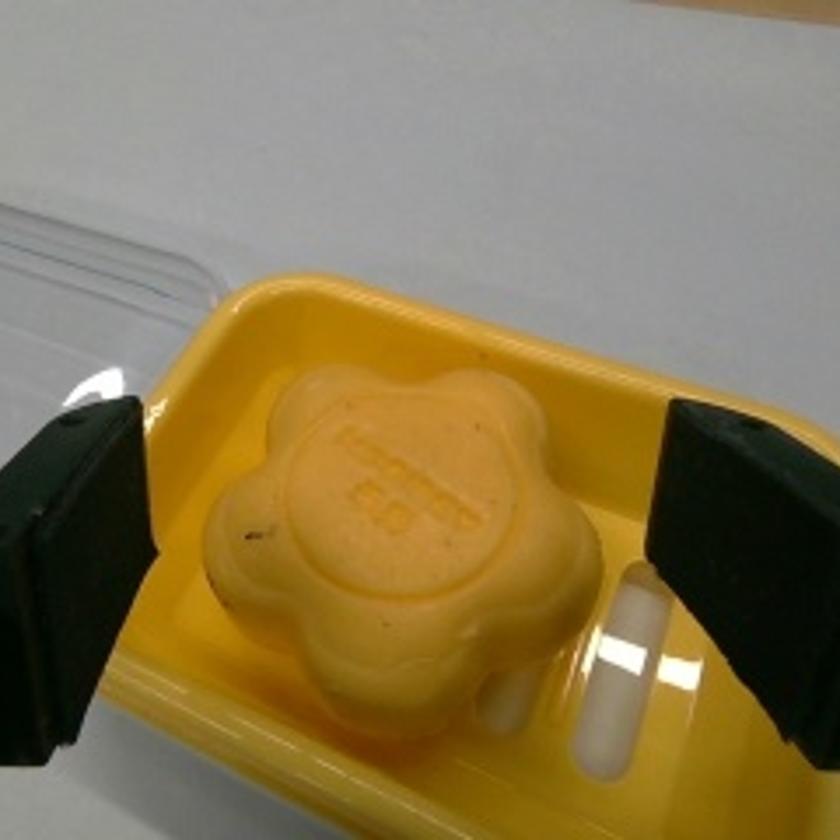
Teleop here, how wide is the orange flower-shaped soap so I can set the jaws, in cm? Digits only. Answer: 5.8
What depth would a depth sensor at the camera report for the orange flower-shaped soap, in cm? Digits only. Answer: 11.6
